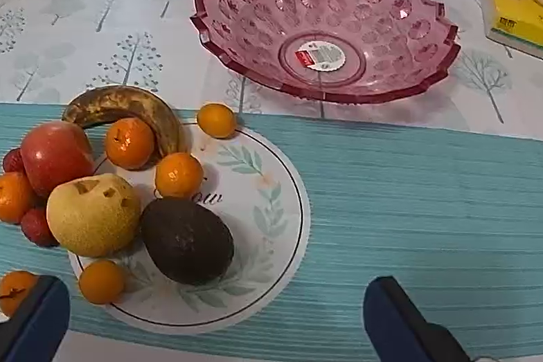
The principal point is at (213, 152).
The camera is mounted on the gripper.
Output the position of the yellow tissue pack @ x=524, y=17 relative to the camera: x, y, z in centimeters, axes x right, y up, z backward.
(40.7, 19.3, -42.5)
